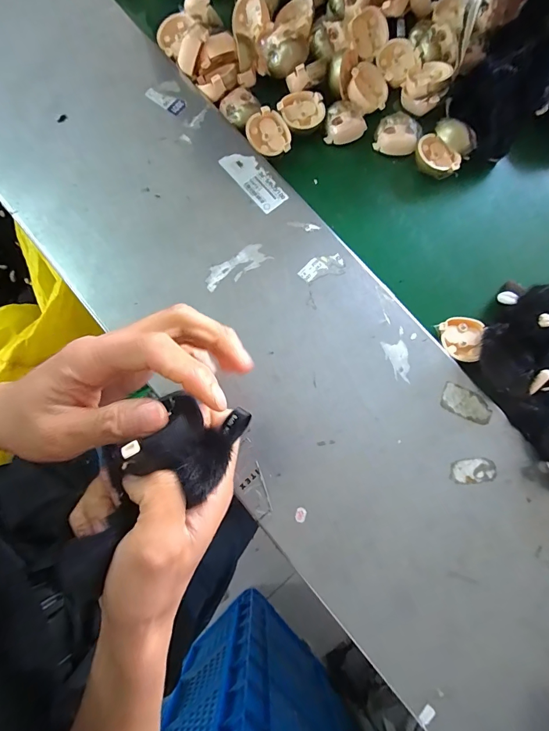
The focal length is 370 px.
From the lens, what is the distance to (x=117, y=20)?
43.0cm

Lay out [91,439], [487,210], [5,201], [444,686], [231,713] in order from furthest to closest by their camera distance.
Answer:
[231,713] → [487,210] → [5,201] → [444,686] → [91,439]

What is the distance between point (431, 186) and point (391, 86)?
12.6 centimetres

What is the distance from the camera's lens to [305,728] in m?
0.642

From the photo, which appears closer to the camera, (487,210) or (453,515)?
(453,515)

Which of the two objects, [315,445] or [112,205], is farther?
[112,205]

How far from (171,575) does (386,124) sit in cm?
47.3

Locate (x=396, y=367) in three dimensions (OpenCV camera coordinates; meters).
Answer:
(0.118, 0.002, 0.360)

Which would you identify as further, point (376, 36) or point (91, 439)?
point (376, 36)

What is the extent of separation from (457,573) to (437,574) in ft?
0.061

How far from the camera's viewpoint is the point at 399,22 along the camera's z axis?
17.34 inches

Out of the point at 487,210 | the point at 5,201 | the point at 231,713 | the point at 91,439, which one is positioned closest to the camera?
the point at 91,439

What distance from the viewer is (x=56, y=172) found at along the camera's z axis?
1.293 feet

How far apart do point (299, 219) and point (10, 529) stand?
1.404ft

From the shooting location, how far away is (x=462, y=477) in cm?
34.3

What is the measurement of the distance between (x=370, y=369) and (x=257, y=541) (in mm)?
783

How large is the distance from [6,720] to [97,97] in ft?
1.820

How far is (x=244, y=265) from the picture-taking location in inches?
14.75

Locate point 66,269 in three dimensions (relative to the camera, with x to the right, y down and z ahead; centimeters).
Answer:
(-20.5, -9.5, 36.7)

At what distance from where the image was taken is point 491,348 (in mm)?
345

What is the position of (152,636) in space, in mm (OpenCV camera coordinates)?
(-68, 152, 209)

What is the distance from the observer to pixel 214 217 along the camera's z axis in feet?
1.274

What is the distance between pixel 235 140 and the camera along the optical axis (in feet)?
1.324
